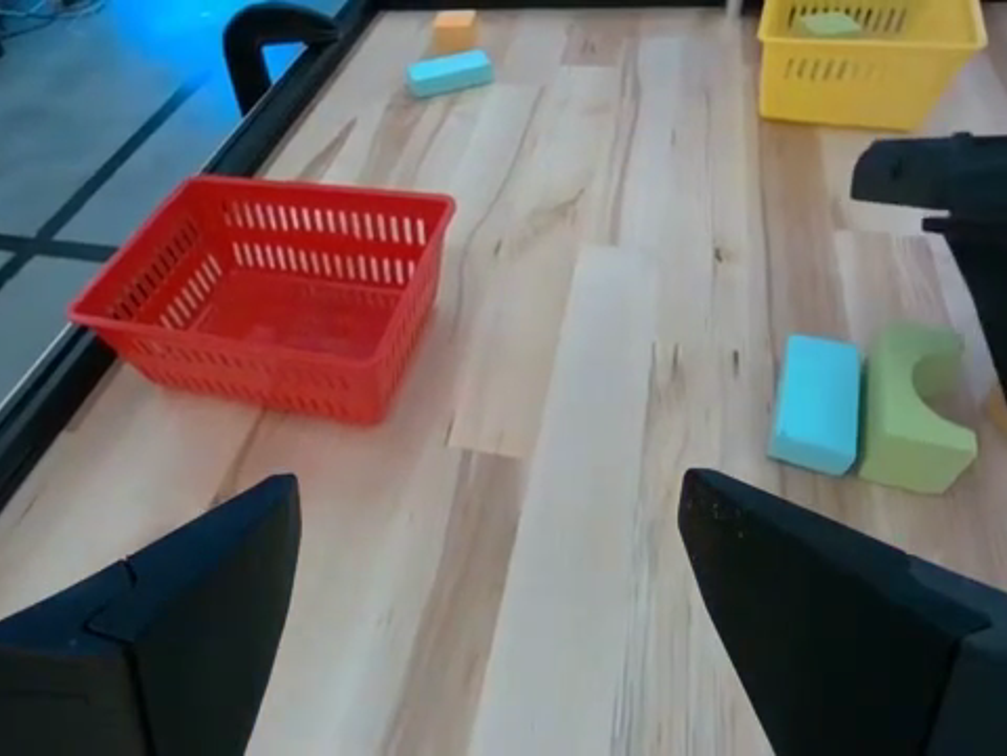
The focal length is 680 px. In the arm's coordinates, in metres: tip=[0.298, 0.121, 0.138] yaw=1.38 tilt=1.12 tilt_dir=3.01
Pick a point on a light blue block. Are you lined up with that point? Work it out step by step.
Light blue block: pixel (812, 439)
Going straight down, the gripper lands: below the image
Error right in the image ≈ 0.125 m
Error up in the image ≈ 0.105 m
Image right, in the arm's axes = (cos(yaw), sin(yaw)) = (cos(1.38), sin(1.38)) = (0.190, 0.982)
Image up, in the arm's axes = (-sin(yaw), cos(yaw)) = (-0.982, 0.190)
Move = error right × image right + error up × image up = 0.125 × (0.190, 0.982) + 0.105 × (-0.982, 0.190) = (-0.079, 0.143) m
New position = tip + move = (0.298, 0.121) + (-0.079, 0.143) = (0.219, 0.264) m
Length of the move = √((-0.079)² + 0.143²) = 0.163 m
Lined up (within 0.02 m)? 0.163 ≥ 0.02, so no
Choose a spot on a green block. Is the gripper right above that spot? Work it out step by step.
Green block: pixel (919, 450)
Going straight down, the gripper lands: below the image
Error right in the image ≈ 0.157 m
Error up in the image ≈ 0.091 m
Image right, in the arm's axes = (cos(yaw), sin(yaw)) = (cos(1.38), sin(1.38)) = (0.190, 0.982)
Image up, in the arm's axes = (-sin(yaw), cos(yaw)) = (-0.982, 0.190)
Move = error right × image right + error up × image up = 0.157 × (0.190, 0.982) + 0.091 × (-0.982, 0.190) = (-0.060, 0.171) m
New position = tip + move = (0.298, 0.121) + (-0.060, 0.171) = (0.238, 0.292) m
Length of the move = √((-0.060)² + 0.171²) = 0.181 m
Lined up (within 0.02 m)? 0.181 ≥ 0.02, so no
